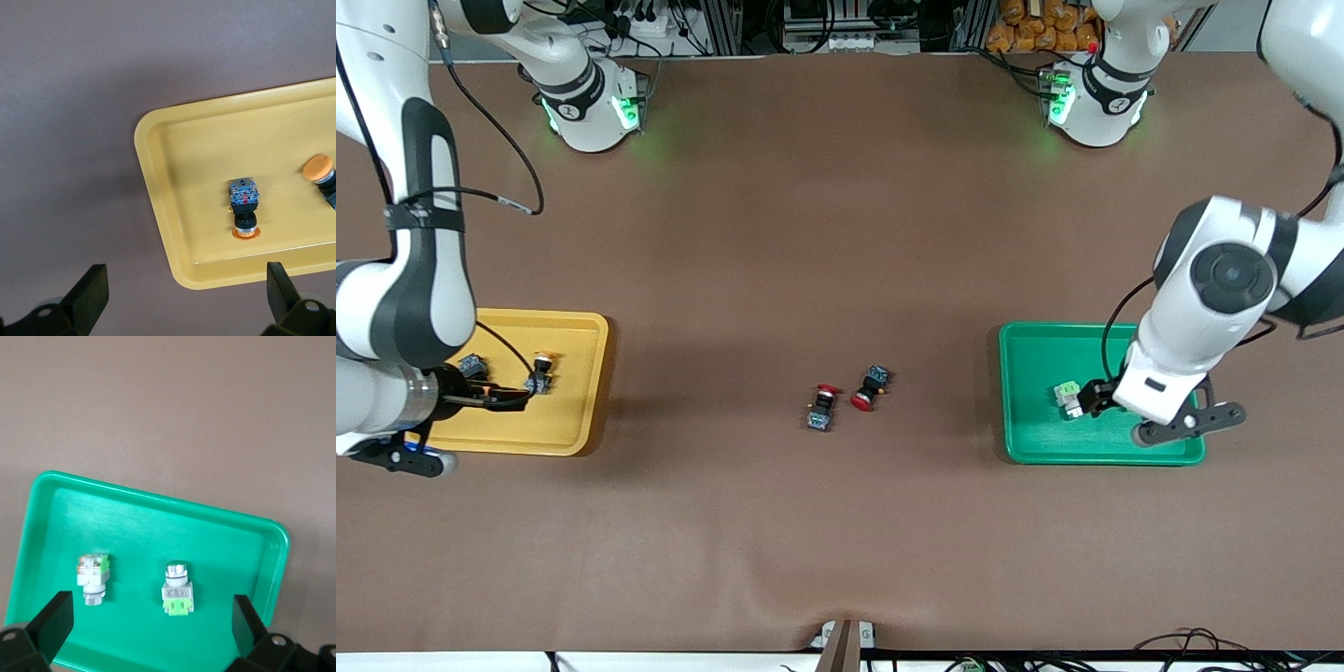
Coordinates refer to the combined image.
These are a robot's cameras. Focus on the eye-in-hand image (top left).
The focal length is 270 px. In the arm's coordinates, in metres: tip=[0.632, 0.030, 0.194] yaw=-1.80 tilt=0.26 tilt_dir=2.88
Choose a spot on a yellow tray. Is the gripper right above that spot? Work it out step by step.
Yellow tray: at (155, 181)
Going straight down, the gripper lands at: (196, 159)
Offset right in the image ≈ -0.051 m
Offset up in the image ≈ -0.020 m
Image right, in the arm's axes = (cos(yaw), sin(yaw)) = (cos(-1.80), sin(-1.80)) = (-0.227, -0.974)
Image up, in the arm's axes = (-sin(yaw), cos(yaw)) = (0.974, -0.227)
Move = offset right · image right + offset up · image up = -0.051 · (-0.227, -0.974) + (-0.020) · (0.974, -0.227) = (-0.008, 0.054) m
Target = tip + move = (0.632, 0.030) + (-0.008, 0.054) = (0.624, 0.084) m
Length of the move = √((-0.008)² + 0.054²) = 0.055 m
Lined up (within 0.02 m)? 0.055 ≥ 0.02, so no
